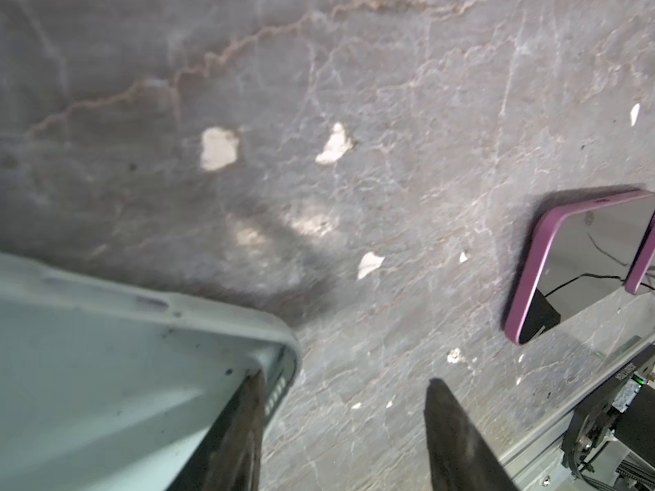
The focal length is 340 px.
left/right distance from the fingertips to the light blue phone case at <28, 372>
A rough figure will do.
Left: 6cm.

